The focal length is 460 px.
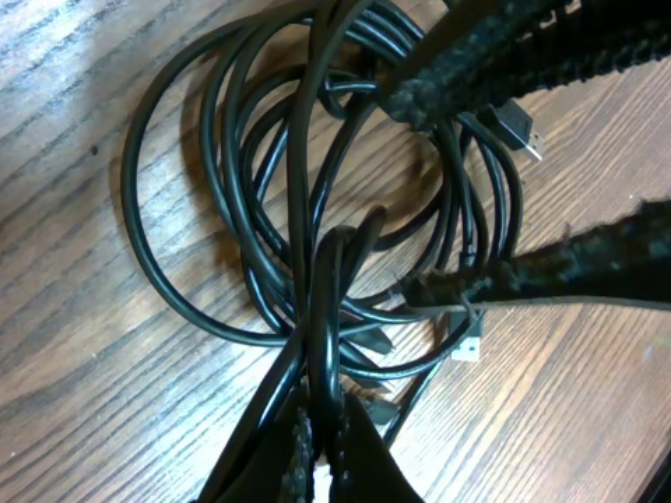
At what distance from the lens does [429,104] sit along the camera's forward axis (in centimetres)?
10.4

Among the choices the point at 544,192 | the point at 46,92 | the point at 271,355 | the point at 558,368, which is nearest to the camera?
the point at 46,92

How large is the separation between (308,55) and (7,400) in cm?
14.2

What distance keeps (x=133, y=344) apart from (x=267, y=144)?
0.078 m

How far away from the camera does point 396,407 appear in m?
0.203

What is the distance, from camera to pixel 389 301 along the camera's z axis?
0.187m

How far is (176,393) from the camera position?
15.2 cm

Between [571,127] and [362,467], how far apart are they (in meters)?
0.227

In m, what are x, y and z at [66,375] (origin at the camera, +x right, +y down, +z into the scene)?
(-0.081, 0.037, 0.134)

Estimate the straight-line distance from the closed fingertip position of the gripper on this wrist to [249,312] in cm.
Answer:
7.2

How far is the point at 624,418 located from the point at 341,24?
0.319 meters

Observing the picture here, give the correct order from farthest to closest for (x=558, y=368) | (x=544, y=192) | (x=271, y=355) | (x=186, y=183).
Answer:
1. (x=558, y=368)
2. (x=544, y=192)
3. (x=271, y=355)
4. (x=186, y=183)

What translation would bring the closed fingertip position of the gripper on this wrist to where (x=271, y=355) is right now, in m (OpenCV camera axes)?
(-0.021, 0.005, 0.073)

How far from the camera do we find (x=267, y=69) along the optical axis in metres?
0.150

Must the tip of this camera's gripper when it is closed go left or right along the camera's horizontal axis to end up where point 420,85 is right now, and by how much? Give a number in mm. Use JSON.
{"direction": "right", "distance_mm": 20}

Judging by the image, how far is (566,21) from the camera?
100 millimetres

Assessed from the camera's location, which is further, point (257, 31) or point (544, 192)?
point (544, 192)

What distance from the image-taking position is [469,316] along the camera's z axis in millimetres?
202

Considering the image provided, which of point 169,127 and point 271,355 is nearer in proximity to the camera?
point 169,127

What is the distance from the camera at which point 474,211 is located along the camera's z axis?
19.3 centimetres

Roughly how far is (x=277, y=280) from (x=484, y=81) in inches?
3.22

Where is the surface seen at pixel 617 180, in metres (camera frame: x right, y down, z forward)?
(0.162, -0.041, 0.261)

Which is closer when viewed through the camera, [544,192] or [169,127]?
[169,127]

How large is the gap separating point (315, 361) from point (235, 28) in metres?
0.110

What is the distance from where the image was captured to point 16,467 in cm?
13.1

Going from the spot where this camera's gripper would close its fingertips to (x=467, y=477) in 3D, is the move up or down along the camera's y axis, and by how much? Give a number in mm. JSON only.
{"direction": "down", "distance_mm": 85}

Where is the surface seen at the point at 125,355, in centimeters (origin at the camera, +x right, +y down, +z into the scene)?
(-6.7, 3.3, 14.2)
